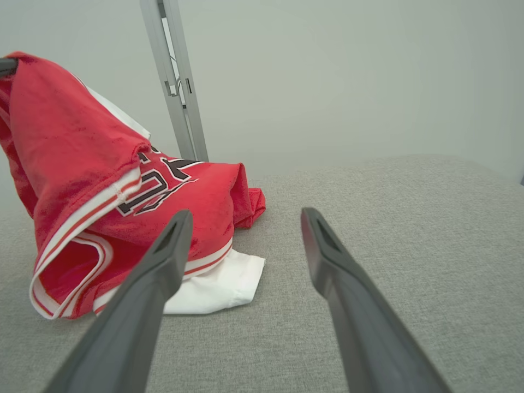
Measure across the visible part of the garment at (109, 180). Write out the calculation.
Actual span ≈ 20.9 cm
Opposite edges: (16, 187), (244, 171)
Span in pixels = √((244 - 16)² + (187 - 171)²) = 229 px
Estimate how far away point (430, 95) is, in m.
0.67
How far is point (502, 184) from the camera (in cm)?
34.8
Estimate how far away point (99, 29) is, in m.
0.61
